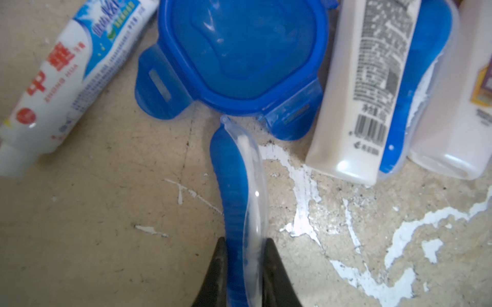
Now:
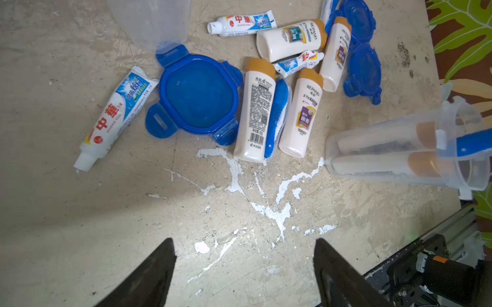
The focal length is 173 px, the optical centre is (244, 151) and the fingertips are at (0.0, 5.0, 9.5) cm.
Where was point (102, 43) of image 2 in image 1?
out of view
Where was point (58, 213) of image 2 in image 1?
out of view
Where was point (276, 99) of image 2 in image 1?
[416, 37]
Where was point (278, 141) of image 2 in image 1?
[413, 138]
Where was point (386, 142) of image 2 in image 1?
out of view
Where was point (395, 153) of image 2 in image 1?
out of view
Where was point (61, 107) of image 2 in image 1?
out of view
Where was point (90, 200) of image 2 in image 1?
[37, 227]
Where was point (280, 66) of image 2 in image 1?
out of view
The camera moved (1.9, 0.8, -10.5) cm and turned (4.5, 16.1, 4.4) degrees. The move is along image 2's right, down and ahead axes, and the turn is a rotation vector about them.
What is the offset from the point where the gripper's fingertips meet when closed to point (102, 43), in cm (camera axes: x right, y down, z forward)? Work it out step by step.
In image 1: out of view, so can't triangulate
Depth by eye ≈ 17.0 cm
Right of the camera ≈ -14.0 cm
Down from the camera ≈ -10.0 cm
Offset = (right, down, depth) - fingertips = (-14.0, -10.0, 17.0) - (0.0, 5.0, 9.5) = (-14.0, -15.0, 7.5) cm
If I closed now, would that point be between the fingertips? no
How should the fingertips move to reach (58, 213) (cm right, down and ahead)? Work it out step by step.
In image 1: out of view, so can't triangulate
Depth by eye ≈ 14.8 cm
Right of the camera ≈ -16.0 cm
Down from the camera ≈ 5.0 cm
Offset = (right, down, depth) - fingertips = (-16.0, 5.0, 14.8) - (0.0, 5.0, 9.5) = (-16.0, 0.0, 5.3) cm
If I closed now, would that point be between the fingertips? no
